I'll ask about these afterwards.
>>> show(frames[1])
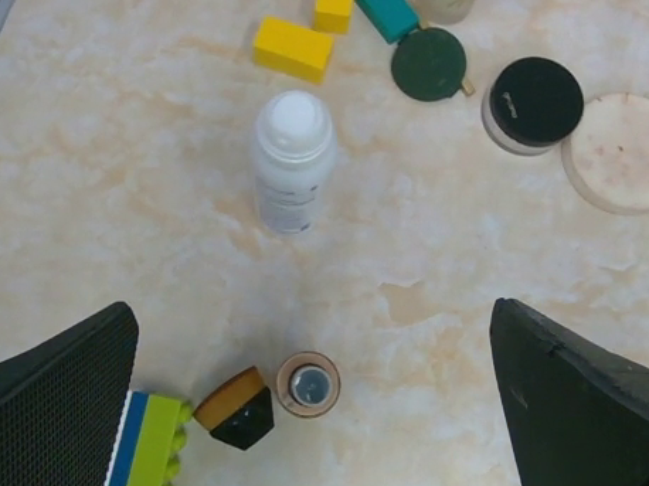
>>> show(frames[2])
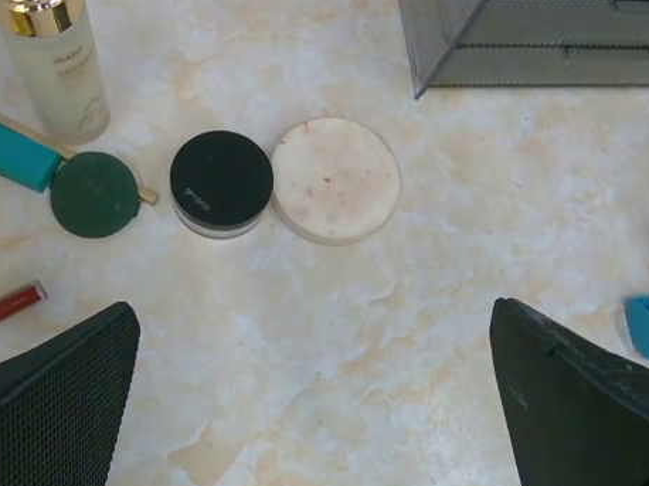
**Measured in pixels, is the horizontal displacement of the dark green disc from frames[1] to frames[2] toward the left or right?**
left

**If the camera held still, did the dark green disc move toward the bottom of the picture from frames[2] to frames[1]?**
no

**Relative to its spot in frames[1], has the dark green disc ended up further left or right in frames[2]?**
left

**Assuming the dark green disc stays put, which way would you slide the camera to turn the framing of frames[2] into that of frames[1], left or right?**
left

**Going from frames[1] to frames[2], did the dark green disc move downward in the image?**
yes

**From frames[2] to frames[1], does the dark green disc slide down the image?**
no

